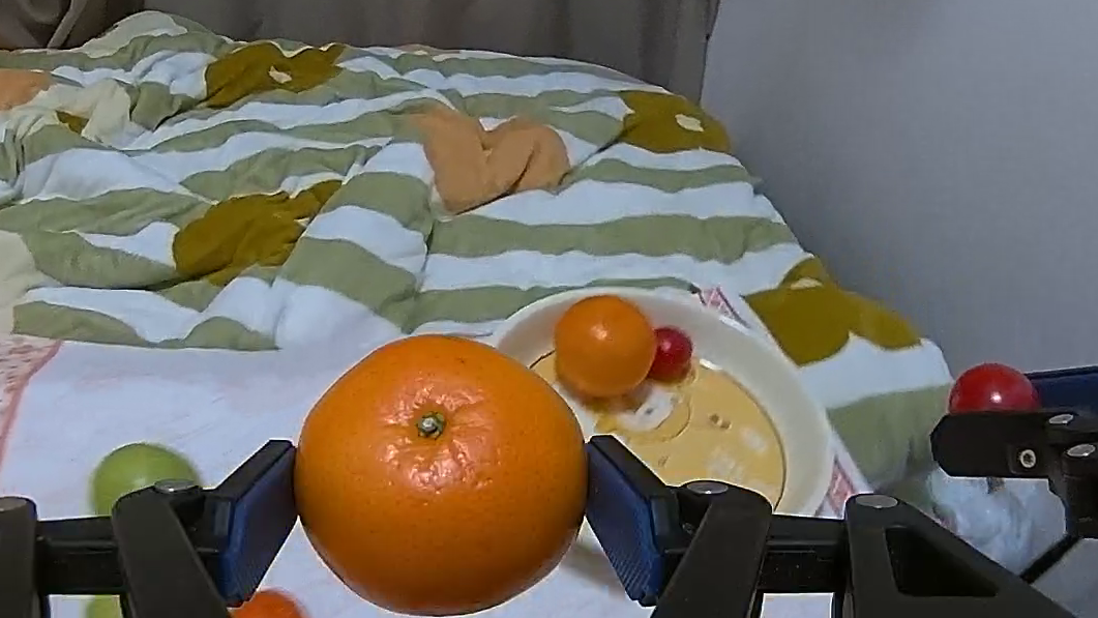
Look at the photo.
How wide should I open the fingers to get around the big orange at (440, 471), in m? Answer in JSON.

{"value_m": 0.052}

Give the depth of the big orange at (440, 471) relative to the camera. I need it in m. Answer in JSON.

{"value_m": 0.128}

